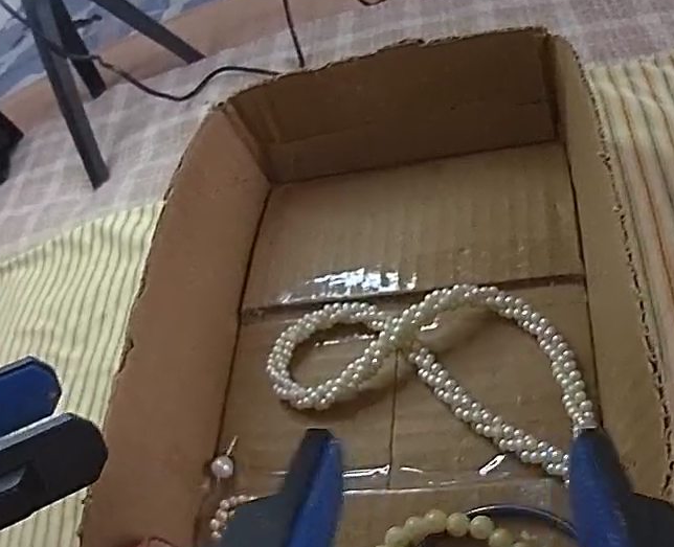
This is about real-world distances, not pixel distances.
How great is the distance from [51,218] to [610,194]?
0.373 m

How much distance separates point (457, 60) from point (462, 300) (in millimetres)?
106

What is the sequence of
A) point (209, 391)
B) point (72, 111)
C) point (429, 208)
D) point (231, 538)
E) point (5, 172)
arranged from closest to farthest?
1. point (231, 538)
2. point (209, 391)
3. point (429, 208)
4. point (72, 111)
5. point (5, 172)

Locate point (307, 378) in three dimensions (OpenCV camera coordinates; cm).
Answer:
(-1.3, 4.2, 26.0)

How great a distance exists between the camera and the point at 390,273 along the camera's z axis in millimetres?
273

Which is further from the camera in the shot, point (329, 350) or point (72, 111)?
point (72, 111)

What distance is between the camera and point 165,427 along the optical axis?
23.6cm

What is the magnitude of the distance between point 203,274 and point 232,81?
0.208 m

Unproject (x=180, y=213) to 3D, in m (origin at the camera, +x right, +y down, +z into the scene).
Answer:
(-0.067, -0.025, 0.270)

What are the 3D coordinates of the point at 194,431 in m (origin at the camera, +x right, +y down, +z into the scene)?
(-0.058, 0.062, 0.249)

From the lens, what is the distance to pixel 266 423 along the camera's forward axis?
0.256 metres

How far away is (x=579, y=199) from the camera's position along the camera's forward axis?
24.7 cm

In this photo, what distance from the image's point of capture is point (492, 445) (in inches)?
8.43

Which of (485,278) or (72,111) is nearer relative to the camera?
(485,278)

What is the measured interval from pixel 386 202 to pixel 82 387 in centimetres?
18.3

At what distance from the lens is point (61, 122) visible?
51.6 centimetres

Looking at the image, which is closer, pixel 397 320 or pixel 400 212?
pixel 397 320

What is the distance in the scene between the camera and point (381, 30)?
0.407 m

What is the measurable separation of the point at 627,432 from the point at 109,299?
10.86 inches

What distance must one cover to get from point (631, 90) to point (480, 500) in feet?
0.699

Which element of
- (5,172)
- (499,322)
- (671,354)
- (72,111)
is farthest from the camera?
(5,172)

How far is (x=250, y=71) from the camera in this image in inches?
16.90

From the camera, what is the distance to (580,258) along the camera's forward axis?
0.790ft
